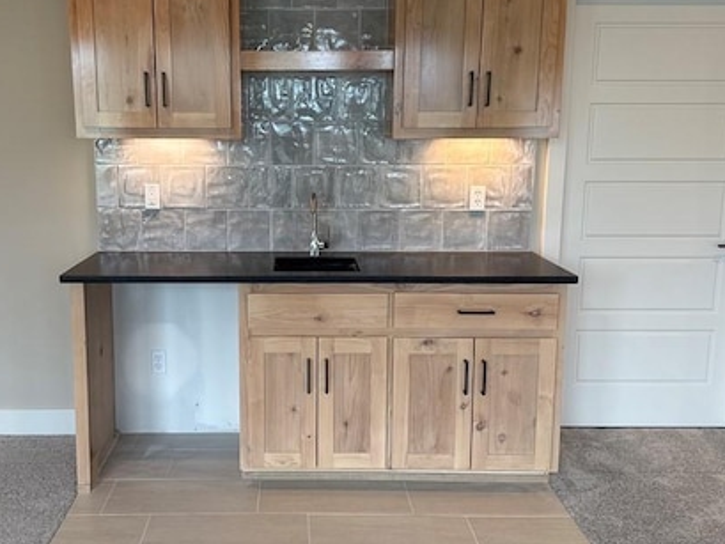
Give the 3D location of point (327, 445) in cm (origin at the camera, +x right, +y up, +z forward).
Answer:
(-14, -68, 273)

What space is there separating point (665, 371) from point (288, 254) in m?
1.90

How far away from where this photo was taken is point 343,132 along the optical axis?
3.07 meters

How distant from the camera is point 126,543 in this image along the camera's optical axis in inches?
92.2

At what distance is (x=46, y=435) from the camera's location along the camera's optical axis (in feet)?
10.4

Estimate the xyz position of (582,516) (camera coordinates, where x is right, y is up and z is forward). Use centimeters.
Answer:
(80, -90, 267)

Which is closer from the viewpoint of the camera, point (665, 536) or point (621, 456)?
point (665, 536)

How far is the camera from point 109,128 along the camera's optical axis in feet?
8.82

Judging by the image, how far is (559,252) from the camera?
10.8 ft

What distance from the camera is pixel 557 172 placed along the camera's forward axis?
3.22m

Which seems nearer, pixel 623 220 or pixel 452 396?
pixel 452 396

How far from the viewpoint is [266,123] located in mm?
3037

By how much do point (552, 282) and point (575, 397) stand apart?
42.0 inches

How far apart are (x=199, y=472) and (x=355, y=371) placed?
2.73 ft

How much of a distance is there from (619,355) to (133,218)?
237 centimetres

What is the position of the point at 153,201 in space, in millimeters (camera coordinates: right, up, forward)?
(-931, 316, 3015)

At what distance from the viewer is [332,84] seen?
303 centimetres

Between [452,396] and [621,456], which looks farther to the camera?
[621,456]

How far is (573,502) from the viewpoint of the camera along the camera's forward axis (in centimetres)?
278

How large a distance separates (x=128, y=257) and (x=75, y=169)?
0.49 m

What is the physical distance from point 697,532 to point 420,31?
209 centimetres
